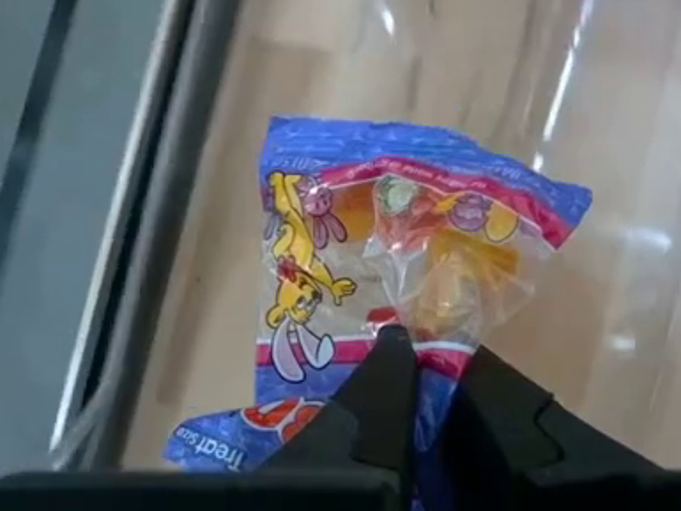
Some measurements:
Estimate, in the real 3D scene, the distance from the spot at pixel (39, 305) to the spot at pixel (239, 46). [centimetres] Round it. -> 145 centimeters.
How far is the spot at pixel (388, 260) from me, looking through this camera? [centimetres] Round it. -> 11 centimeters.
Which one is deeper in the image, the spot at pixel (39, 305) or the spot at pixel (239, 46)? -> The spot at pixel (39, 305).
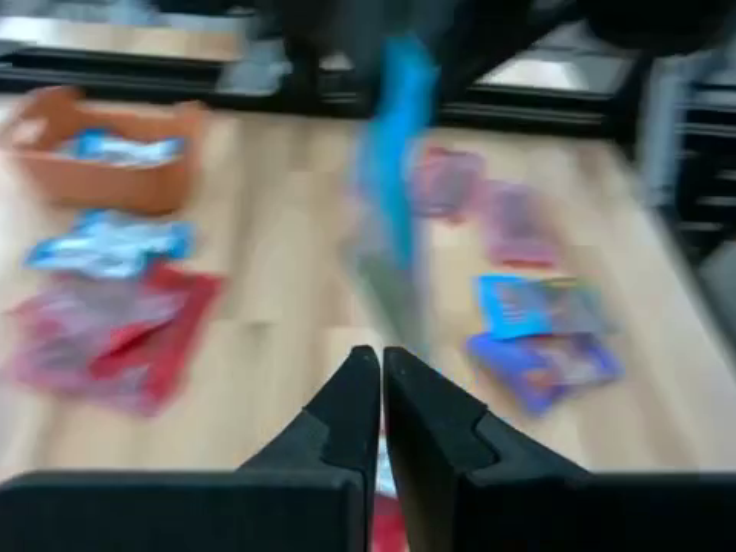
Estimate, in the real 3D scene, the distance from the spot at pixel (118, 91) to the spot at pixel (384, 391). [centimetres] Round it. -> 56 centimeters.
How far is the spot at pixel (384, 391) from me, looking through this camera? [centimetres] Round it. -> 9 centimeters.
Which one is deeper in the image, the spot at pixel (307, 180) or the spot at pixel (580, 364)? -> The spot at pixel (307, 180).
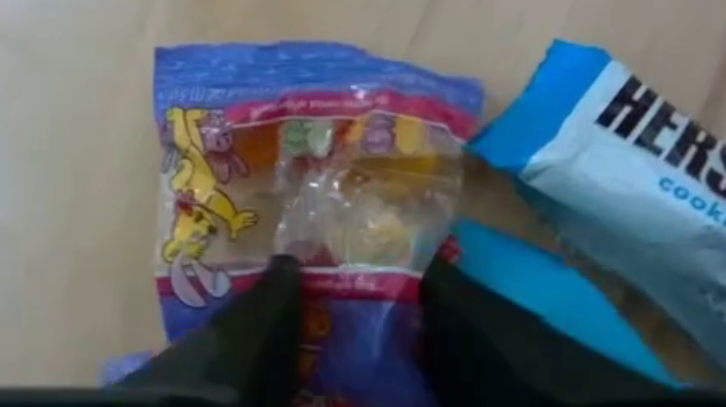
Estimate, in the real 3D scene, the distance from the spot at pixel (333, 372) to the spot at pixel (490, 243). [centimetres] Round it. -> 4 centimeters.
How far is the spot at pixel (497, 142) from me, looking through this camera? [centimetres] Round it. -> 10 centimeters.
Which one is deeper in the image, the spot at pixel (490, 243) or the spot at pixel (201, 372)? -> The spot at pixel (490, 243).
